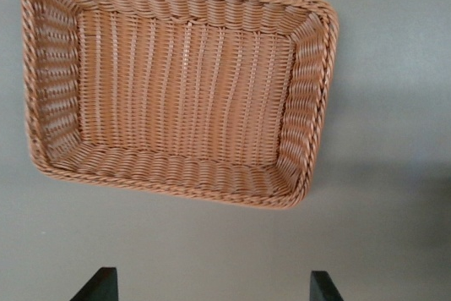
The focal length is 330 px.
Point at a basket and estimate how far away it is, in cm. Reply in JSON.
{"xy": [316, 110], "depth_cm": 37.7}
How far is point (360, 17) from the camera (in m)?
0.40
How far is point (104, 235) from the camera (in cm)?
48.7
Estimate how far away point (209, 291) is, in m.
0.51
